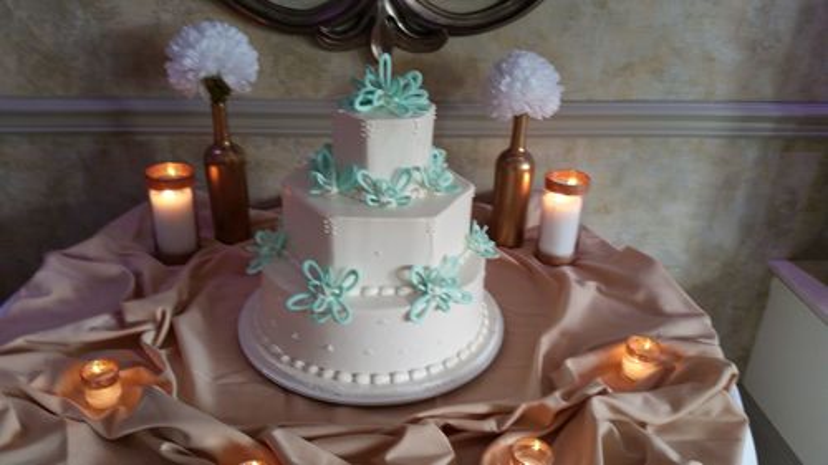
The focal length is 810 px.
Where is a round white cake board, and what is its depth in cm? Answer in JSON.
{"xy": [365, 391], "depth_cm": 107.1}
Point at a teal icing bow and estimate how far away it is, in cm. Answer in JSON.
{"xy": [389, 91], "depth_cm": 106.5}
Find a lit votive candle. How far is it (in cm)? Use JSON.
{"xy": [173, 210], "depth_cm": 130.9}
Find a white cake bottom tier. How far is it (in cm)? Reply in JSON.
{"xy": [373, 333], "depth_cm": 105.7}
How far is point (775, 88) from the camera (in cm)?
146.5
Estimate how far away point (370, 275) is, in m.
1.060
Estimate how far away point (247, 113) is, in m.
1.431
